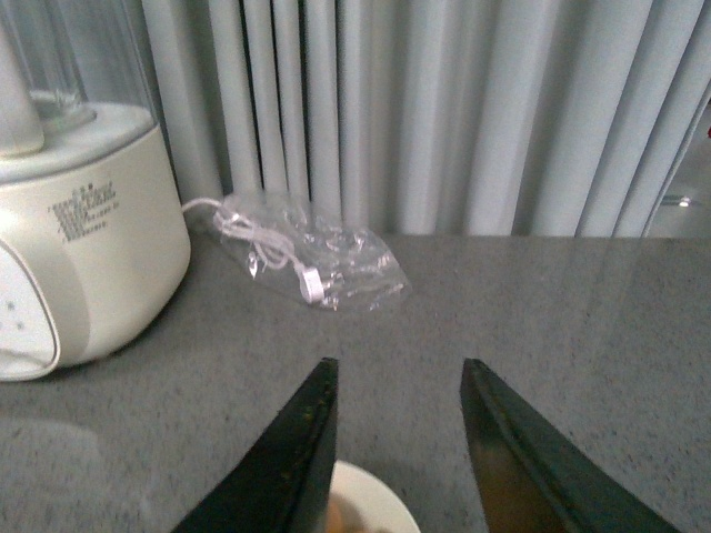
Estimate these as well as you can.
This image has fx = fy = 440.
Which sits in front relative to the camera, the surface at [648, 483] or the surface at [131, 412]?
the surface at [648, 483]
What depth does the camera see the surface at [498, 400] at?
about 0.08m
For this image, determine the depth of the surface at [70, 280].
about 0.30m
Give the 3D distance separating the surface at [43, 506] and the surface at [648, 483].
about 0.37m
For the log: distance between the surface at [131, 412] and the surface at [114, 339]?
about 0.06m
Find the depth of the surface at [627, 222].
about 0.57m
